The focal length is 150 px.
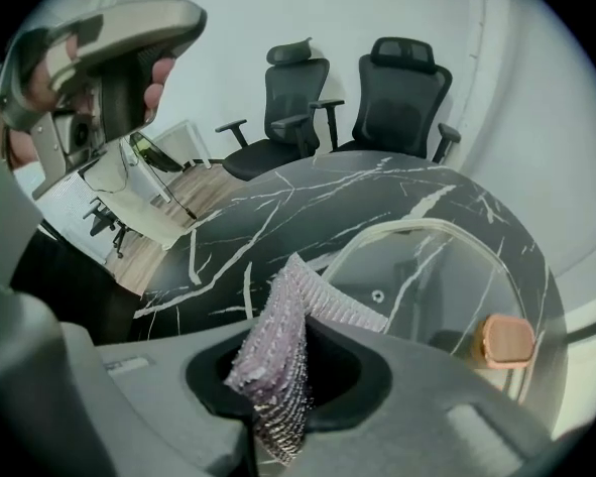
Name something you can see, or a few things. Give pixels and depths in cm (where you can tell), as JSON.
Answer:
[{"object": "lid", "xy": [425, 268], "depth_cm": 14.2}, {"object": "silvery mesh scrubbing cloth", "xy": [278, 355]}]

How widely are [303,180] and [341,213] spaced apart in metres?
0.101

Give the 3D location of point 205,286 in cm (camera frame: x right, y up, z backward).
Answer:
(-11.0, -5.7, -15.8)

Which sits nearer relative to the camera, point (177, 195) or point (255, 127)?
point (255, 127)

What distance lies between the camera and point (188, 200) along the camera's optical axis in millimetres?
1527

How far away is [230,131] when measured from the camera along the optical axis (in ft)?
4.659

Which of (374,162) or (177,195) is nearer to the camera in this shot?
(374,162)

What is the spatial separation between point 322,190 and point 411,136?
0.921 metres

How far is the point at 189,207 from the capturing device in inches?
56.74

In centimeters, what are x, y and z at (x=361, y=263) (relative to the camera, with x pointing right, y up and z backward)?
(6.9, -2.7, -15.6)

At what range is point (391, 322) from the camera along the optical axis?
4.65 inches

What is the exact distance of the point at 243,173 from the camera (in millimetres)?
817

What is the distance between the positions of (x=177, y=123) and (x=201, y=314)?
246.1 centimetres

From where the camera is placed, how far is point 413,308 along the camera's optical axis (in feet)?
0.398

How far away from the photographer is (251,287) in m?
0.153

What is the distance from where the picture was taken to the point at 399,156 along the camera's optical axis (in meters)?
0.288

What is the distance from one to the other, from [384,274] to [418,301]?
45 mm

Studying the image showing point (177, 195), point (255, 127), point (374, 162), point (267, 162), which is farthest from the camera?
point (177, 195)
